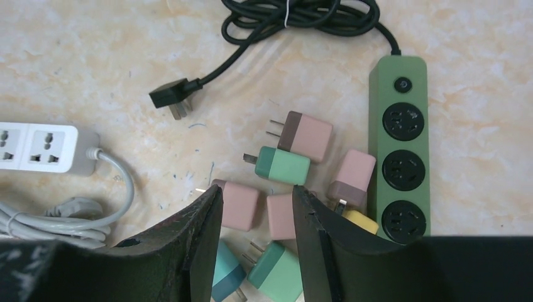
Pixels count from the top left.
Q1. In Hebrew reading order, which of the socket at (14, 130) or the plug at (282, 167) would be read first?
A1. the plug

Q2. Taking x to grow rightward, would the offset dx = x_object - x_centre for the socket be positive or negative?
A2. negative

